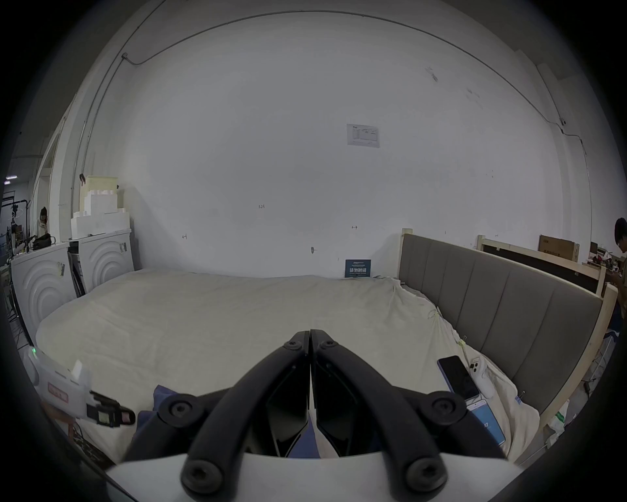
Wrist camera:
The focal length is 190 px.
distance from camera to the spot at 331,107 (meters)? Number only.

1.029

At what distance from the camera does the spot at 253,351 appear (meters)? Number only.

0.492

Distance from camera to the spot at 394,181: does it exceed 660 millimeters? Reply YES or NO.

YES

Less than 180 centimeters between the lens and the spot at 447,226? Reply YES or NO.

YES

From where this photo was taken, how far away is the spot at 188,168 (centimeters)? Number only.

110.3

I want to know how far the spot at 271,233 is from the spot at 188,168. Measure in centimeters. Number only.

84.2

